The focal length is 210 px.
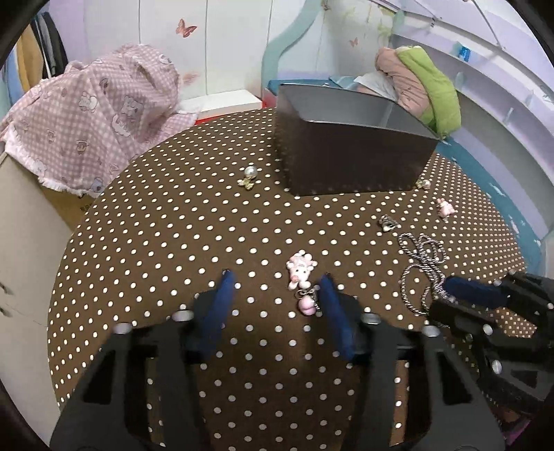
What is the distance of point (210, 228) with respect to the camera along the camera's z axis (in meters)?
0.150

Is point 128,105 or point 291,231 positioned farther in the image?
point 128,105

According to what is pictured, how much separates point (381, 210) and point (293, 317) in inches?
4.79

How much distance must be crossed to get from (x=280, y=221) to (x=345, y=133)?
0.261 ft

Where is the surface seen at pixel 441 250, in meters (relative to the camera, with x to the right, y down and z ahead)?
(0.149, 0.025, 0.150)

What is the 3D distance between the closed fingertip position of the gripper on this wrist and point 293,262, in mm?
14

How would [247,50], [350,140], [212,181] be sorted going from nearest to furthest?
[350,140]
[212,181]
[247,50]

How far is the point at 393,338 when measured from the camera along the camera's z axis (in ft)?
0.202

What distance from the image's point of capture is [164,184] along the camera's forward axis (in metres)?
0.175

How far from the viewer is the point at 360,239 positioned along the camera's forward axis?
0.153 m

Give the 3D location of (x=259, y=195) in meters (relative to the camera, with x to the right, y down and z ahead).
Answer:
(-0.015, -0.023, 0.174)

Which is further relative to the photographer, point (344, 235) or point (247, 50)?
point (247, 50)

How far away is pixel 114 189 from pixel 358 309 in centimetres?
22.9

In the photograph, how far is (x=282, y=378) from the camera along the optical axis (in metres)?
0.092

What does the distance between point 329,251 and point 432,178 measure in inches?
7.79

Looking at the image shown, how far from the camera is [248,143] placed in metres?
0.221

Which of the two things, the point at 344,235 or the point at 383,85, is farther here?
the point at 383,85

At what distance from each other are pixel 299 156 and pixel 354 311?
109 millimetres

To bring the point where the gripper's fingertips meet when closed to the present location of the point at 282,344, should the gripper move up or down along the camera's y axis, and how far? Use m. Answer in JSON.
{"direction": "down", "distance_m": 0.032}

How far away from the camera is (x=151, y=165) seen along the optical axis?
7.52 inches

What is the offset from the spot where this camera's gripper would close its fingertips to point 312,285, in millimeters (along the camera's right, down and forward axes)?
(22, 4, -2)

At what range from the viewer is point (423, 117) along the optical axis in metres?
0.911

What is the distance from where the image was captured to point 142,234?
0.140 metres

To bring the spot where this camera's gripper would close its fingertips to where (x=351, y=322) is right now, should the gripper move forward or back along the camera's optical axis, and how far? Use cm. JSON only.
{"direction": "back", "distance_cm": 5.5}

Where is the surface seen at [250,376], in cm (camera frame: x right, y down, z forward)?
(-1.5, 8.2, 9.2)

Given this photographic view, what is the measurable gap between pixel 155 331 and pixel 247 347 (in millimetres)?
57

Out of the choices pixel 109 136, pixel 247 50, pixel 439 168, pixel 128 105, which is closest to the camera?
pixel 439 168
